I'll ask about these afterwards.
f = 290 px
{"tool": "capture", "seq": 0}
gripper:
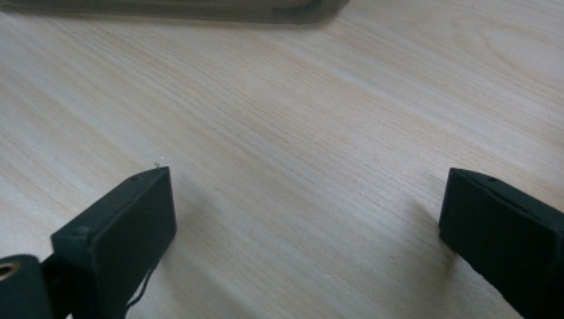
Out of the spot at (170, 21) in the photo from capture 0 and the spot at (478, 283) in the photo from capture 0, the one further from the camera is the spot at (170, 21) in the photo from capture 0.
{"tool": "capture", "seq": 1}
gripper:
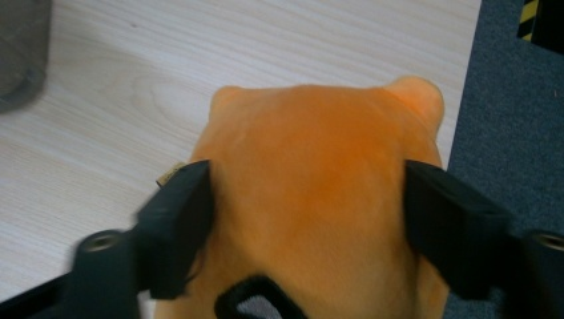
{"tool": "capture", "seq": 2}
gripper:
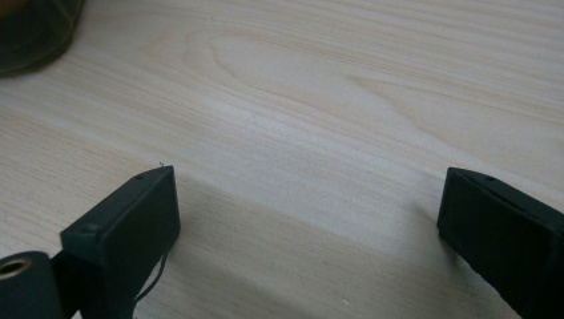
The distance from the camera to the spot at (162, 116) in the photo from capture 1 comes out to 20 centimeters.
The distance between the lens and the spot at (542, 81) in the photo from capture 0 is 13 centimeters.
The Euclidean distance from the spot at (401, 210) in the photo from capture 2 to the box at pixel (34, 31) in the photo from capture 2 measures 17 centimeters.
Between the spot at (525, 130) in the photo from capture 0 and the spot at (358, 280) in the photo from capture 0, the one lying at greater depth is the spot at (525, 130) in the photo from capture 0.
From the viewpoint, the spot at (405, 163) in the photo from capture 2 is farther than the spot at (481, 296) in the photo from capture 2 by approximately 2 centimeters.
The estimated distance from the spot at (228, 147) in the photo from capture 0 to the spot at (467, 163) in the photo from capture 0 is 9 centimeters.
